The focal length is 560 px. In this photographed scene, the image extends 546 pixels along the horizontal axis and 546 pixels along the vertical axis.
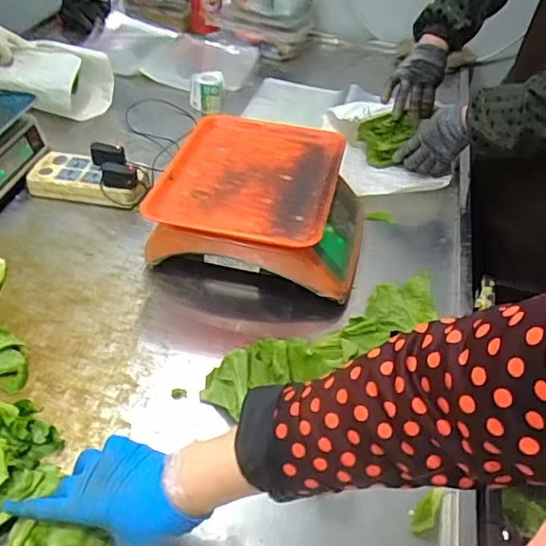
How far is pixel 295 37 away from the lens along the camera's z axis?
1280mm

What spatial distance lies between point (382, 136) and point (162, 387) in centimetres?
58.9

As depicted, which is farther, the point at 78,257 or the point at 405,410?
the point at 78,257

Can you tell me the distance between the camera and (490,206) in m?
0.94

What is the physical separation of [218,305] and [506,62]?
1.01 metres

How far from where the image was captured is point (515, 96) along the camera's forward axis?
32.42 inches

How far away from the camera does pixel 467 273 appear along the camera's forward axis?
93.2 centimetres

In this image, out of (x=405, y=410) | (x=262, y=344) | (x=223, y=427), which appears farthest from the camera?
(x=223, y=427)

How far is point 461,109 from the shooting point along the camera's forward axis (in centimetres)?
90.7

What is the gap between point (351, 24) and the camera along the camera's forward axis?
1.48 meters

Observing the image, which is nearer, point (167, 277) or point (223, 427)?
point (223, 427)

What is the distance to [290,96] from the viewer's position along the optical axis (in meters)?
1.20

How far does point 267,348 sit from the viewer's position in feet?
1.84

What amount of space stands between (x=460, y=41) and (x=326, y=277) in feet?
1.73

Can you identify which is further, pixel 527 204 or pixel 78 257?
pixel 527 204

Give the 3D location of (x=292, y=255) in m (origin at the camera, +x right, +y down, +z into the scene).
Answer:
(0.024, -0.021, 0.705)

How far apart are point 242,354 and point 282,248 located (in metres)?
0.17

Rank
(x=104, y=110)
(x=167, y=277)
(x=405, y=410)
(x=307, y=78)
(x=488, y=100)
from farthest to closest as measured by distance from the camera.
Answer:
(x=307, y=78) > (x=104, y=110) > (x=488, y=100) > (x=167, y=277) > (x=405, y=410)

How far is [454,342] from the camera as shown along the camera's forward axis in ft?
1.09

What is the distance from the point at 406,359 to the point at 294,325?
420 millimetres

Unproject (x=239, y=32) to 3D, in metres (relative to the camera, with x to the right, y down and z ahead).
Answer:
(-0.078, -0.550, 1.296)

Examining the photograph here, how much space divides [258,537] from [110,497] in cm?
16.0

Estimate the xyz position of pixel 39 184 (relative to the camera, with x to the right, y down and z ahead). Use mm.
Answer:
(-372, -140, 893)
